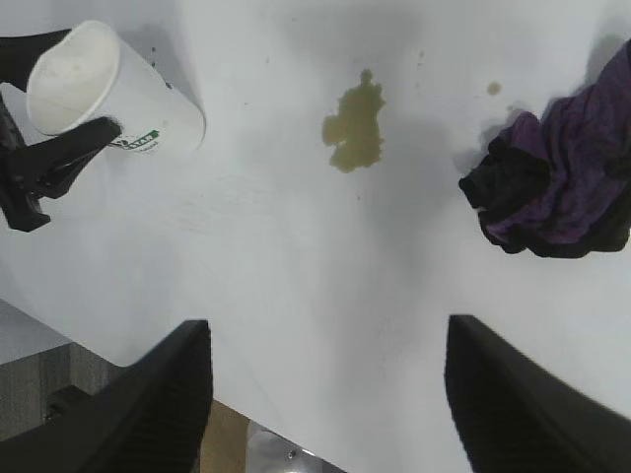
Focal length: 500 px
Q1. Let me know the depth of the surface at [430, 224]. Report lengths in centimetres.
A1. Approximately 35.0 cm.

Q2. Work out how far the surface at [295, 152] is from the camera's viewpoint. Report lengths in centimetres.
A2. Approximately 40.6 cm.

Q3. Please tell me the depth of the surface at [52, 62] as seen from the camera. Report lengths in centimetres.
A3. Approximately 35.9 cm.

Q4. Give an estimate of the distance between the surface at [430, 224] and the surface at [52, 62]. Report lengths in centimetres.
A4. Approximately 28.8 cm.

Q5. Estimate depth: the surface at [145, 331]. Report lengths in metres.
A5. Approximately 0.516 m.

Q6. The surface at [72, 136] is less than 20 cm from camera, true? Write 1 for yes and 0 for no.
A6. 0

